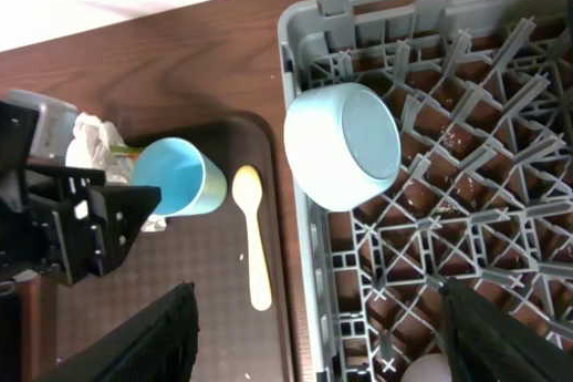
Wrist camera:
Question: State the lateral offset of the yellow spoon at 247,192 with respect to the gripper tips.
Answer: left: 7.5 cm

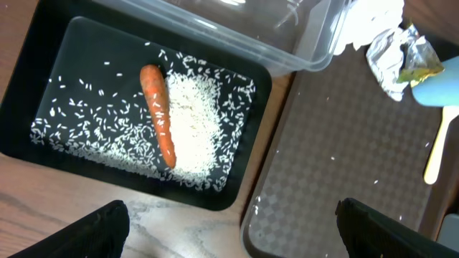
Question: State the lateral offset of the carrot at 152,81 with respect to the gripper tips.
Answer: left: 9.3 cm

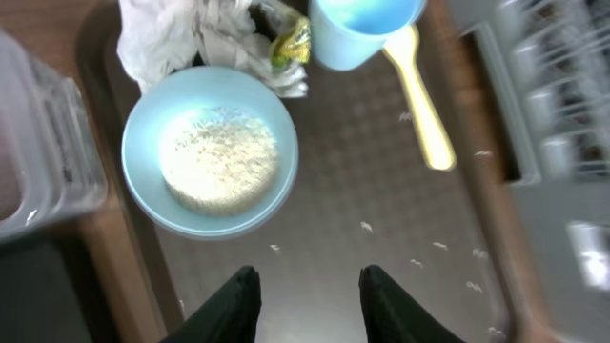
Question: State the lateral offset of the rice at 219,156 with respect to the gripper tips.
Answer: left: 7.1 cm

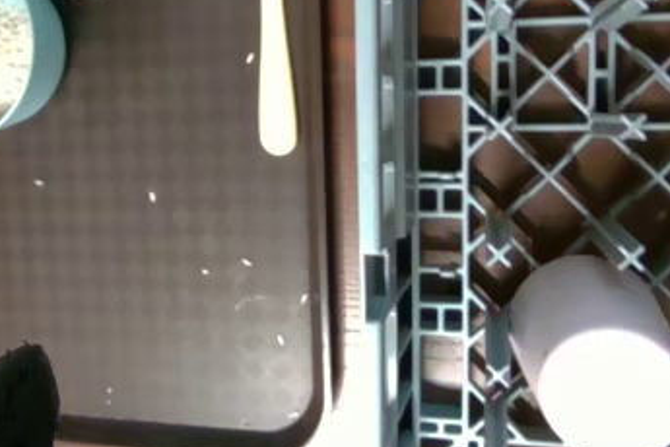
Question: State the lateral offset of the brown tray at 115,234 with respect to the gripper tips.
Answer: left: 15.5 cm

